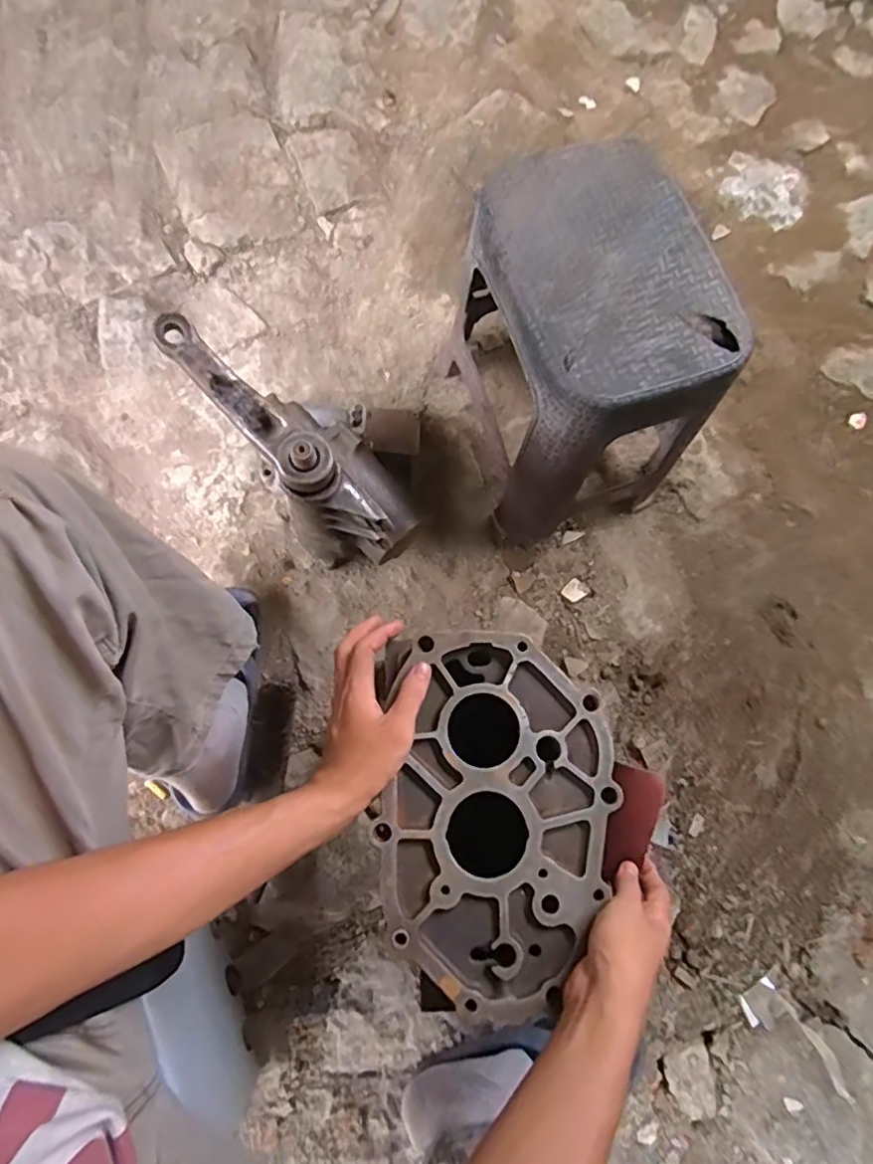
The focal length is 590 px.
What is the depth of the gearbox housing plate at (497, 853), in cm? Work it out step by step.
Edges: (509, 635), (492, 1025)
Real size ≈ 30.3 cm
Size in pixels = √((509 − 492)² + (1025 − 635)²) = 390 px
Distance from the camera = focal length × real size / size in pixels = 590 × 30.3 / 390 = 45.8 cm
